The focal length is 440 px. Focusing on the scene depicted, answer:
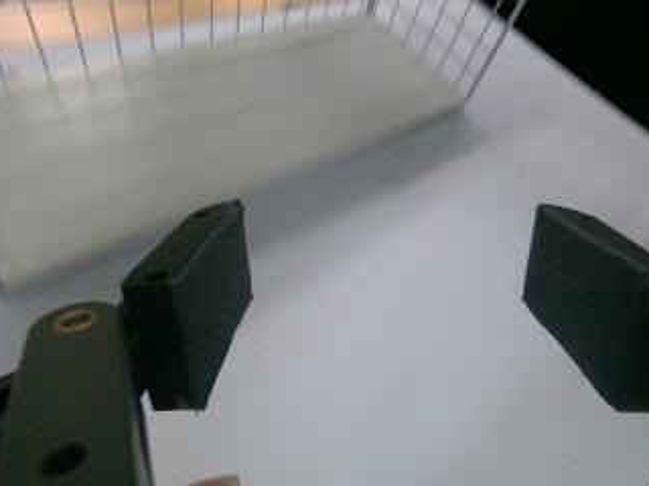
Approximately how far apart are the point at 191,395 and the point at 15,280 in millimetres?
207

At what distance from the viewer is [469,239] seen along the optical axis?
13.33 inches

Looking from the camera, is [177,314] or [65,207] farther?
[65,207]

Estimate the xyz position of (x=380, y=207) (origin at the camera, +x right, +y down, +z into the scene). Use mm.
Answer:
(44, -27, 338)

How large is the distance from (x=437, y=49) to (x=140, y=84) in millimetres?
322

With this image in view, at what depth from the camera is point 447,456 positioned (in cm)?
24.0

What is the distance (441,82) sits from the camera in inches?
16.83

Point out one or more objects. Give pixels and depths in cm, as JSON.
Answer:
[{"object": "white table", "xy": [406, 335], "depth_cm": 27.9}]

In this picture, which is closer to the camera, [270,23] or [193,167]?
[193,167]

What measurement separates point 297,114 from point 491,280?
19.8 cm

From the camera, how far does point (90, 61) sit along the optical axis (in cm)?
33.5

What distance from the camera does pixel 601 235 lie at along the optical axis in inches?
3.27

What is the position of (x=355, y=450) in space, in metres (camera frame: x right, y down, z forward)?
(0.017, 0.111, 0.233)

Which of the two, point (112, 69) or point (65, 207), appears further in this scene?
point (112, 69)

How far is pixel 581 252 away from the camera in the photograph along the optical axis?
85mm

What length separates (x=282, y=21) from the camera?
1.388ft

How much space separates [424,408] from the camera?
9.99 inches

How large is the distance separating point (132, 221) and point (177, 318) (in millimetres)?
213
